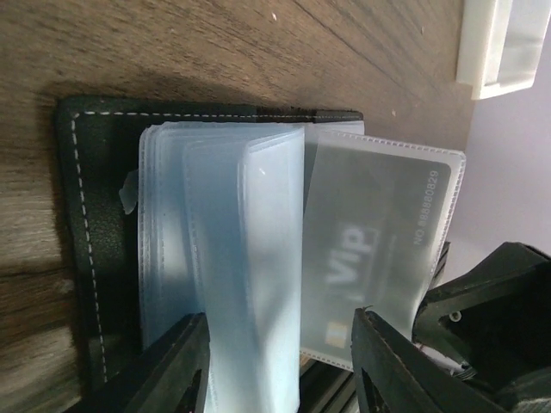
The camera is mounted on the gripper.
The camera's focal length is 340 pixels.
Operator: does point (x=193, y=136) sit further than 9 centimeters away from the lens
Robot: Nope
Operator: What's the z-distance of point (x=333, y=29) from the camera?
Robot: That's 14.9 centimeters.
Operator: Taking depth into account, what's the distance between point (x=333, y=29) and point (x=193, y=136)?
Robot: Roughly 10.7 centimeters in a straight line.
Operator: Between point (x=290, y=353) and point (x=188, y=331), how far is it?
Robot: I'd say 4.6 centimeters.
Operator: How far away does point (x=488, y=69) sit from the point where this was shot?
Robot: It's 36.9 centimeters away.
